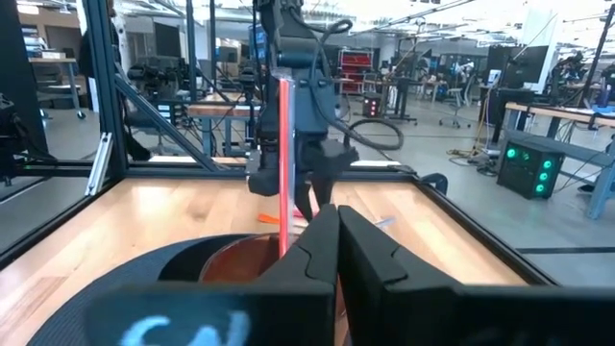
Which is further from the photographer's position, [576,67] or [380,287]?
[576,67]

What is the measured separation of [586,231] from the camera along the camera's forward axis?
232.6cm

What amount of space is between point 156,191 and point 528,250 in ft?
7.66

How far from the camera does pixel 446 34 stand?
14.923 feet

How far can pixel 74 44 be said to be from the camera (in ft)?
11.78

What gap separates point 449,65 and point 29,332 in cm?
530.5

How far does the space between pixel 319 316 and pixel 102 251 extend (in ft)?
1.73

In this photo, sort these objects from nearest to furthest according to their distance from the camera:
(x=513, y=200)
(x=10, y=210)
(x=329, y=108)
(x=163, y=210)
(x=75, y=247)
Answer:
(x=329, y=108)
(x=75, y=247)
(x=163, y=210)
(x=10, y=210)
(x=513, y=200)

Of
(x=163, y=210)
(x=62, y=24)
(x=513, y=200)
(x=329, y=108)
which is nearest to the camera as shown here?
(x=329, y=108)

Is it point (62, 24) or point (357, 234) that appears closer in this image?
point (357, 234)

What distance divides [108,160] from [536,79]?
12.678ft

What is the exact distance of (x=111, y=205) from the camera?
1.960 ft

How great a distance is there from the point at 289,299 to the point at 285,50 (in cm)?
42.5

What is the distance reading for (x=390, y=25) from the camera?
14.773 feet

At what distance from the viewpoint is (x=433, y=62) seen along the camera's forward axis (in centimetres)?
466.3

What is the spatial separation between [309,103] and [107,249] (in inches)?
14.56

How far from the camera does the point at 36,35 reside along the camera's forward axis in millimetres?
3423

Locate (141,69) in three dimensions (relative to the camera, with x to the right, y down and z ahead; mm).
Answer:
(-952, -583, 1783)

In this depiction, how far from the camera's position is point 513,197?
287.9cm

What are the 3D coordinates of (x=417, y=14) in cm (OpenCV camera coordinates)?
(161.6, -224.2, 443.7)

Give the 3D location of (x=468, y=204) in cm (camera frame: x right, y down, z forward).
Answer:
(142.1, 29.8, 268.7)

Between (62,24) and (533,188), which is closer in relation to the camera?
(533,188)

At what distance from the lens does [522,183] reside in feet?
9.70
